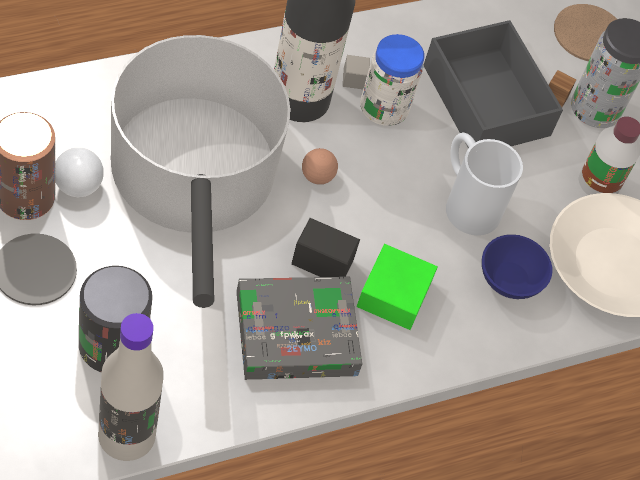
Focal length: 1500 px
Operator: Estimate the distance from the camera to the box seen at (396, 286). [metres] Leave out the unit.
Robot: 1.68
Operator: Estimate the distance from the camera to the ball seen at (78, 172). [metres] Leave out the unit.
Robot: 1.68
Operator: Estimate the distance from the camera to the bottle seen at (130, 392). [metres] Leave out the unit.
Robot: 1.44
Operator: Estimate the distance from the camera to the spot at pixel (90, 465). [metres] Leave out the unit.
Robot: 1.55
